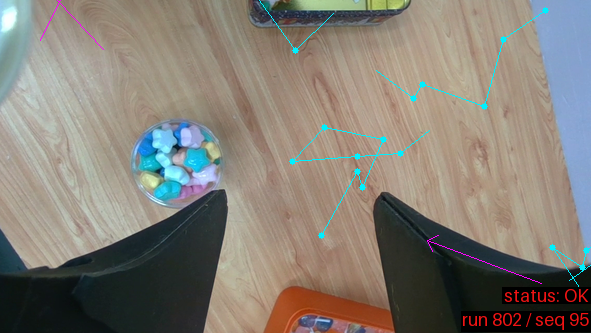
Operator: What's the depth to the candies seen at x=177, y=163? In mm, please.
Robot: around 322mm
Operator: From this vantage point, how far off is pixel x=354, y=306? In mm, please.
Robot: around 432mm
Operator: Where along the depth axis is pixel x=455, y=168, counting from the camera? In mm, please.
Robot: around 470mm
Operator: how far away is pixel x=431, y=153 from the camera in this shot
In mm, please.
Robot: around 455mm
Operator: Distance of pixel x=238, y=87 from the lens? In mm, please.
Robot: around 372mm
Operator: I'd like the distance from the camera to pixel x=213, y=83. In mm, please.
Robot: around 364mm
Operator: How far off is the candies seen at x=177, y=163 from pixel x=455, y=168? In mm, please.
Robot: around 369mm
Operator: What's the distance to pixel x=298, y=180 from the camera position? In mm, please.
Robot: around 407mm
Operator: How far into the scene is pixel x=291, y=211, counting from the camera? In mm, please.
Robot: around 410mm
